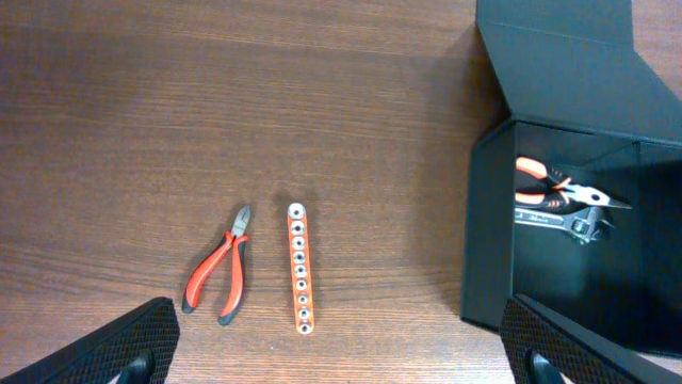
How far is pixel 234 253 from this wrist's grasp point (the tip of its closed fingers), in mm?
251

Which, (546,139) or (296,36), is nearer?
(546,139)

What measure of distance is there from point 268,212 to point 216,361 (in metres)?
0.144

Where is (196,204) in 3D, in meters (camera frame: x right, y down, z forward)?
(-0.145, 0.011, 0.344)

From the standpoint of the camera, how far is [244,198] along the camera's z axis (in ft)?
1.144

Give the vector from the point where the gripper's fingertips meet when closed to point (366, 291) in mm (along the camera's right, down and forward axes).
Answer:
(24, 63, 243)

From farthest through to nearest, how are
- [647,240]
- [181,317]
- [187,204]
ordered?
[647,240]
[187,204]
[181,317]

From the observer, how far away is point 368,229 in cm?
35.2

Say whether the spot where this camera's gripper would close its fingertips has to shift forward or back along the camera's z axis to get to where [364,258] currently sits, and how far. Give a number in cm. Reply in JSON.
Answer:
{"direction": "forward", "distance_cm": 25.0}

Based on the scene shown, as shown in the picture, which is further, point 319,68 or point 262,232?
point 319,68

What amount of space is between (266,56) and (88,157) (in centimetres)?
21.1

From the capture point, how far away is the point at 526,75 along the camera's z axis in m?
0.350

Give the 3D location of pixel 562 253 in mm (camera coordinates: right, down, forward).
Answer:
(232, 64, 362)

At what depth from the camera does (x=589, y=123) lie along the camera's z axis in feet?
1.018

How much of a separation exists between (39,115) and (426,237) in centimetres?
41.5

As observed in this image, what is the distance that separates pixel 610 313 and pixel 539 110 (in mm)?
224

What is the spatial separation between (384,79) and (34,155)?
369mm

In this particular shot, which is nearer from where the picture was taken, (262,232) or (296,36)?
(262,232)

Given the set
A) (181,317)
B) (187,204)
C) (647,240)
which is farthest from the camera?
(647,240)

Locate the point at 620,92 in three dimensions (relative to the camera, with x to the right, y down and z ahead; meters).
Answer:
(0.291, -0.105, 0.358)

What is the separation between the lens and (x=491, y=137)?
0.338m

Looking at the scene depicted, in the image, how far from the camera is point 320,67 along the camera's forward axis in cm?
38.7

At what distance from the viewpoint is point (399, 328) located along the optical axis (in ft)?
1.095

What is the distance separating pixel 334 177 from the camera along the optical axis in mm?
361

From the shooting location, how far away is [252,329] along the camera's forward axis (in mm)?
323

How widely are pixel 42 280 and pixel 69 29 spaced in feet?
0.872

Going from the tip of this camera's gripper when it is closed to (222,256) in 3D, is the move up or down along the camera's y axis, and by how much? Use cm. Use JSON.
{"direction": "down", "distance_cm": 2.6}
